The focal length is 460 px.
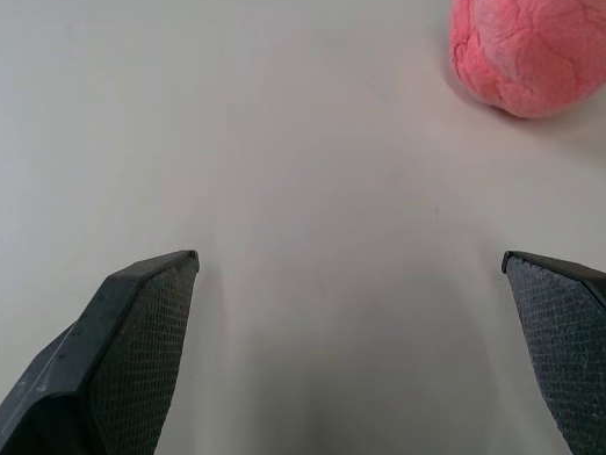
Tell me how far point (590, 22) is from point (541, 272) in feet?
0.276

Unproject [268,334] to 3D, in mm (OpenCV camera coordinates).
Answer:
(-8, 25, 108)

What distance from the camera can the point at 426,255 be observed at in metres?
0.120

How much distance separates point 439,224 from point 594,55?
6.8 centimetres

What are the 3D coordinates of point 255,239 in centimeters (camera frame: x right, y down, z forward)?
(-1.3, 0.3, 12.6)

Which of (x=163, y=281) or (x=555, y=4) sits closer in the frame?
(x=163, y=281)

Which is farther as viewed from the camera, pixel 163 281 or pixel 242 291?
pixel 242 291

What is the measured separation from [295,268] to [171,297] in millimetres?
40

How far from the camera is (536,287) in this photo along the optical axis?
88 millimetres

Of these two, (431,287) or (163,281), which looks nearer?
(163,281)

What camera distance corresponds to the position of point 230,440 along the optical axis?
3.67 inches

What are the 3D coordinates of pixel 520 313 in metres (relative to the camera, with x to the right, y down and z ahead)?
(0.045, 0.018, 0.093)

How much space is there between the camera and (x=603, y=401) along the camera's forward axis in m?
0.067

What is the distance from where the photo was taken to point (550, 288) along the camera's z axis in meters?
0.083

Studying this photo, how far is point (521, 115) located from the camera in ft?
0.509

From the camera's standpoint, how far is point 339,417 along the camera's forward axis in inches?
3.75

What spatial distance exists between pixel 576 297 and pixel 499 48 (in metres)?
0.094

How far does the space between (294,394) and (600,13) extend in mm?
129

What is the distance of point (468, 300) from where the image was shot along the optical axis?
0.109m

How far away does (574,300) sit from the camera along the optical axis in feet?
0.247
